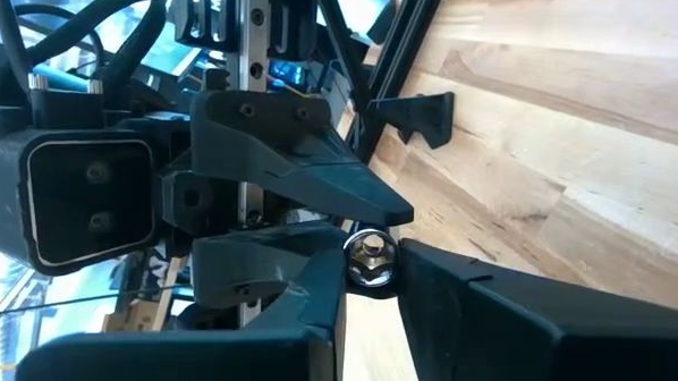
Prompt: Give the depth of pixel x=576, y=90 relative to the camera.
Response: 252mm

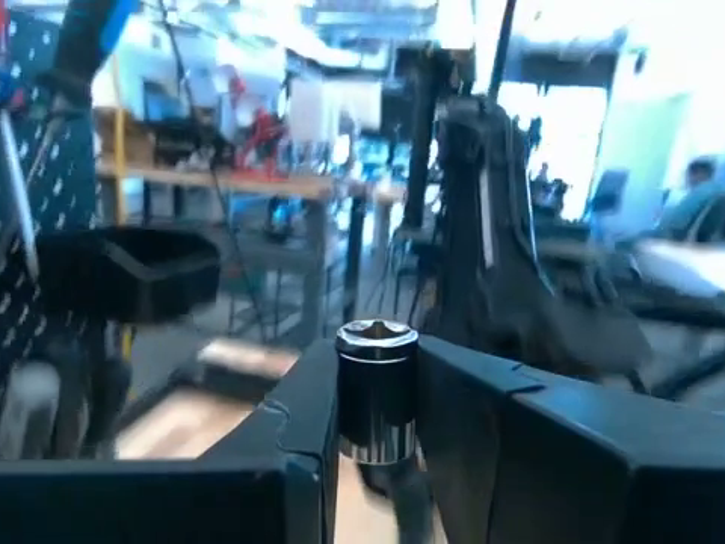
Prompt: Give the depth of pixel x=426, y=446 relative to the camera.
Response: 90mm

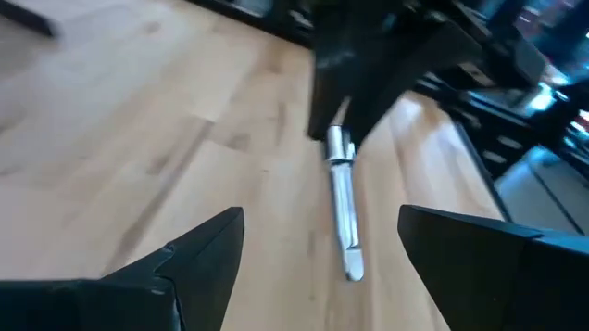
Prompt: Give the depth of pixel x=202, y=75 relative to the camera.
Response: 376mm

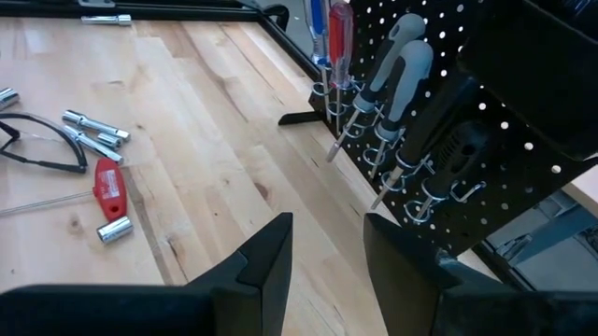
Prompt: Give the depth of pixel x=1, y=49 relative to the camera.
Response: 391mm

